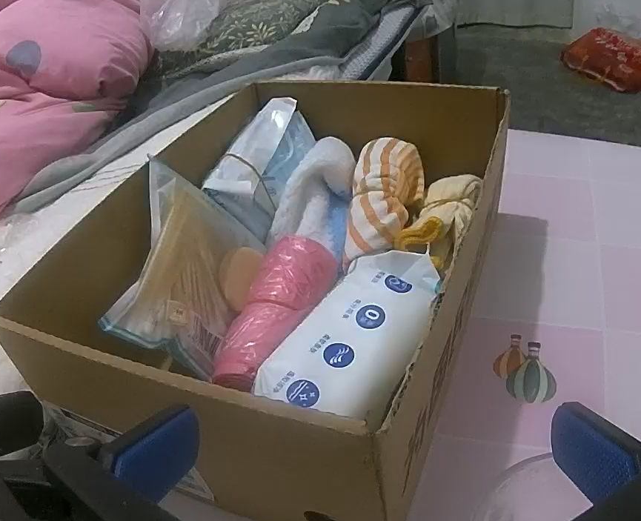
[request] what's the real distance the spot at pixel (196, 194) to the yellow cloth at (447, 214)
[reply] About 16.9 centimetres apart.
[request] Find a white-blue towel. Give the pixel, then the depth in cm.
[reply] (307, 199), 41.9 centimetres
[request] Find the orange-striped cloth and give the pixel.
[reply] (384, 199)
[request] What's the camera's distance to the spot at pixel (234, 400)?
[reply] The depth is 18.5 centimetres.
[request] Give a pixel on an open cardboard box, and its distance along the optical axis in cm.
[reply] (262, 429), 18.8 centimetres
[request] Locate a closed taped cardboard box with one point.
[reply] I can't tell, because I don't see any closed taped cardboard box.
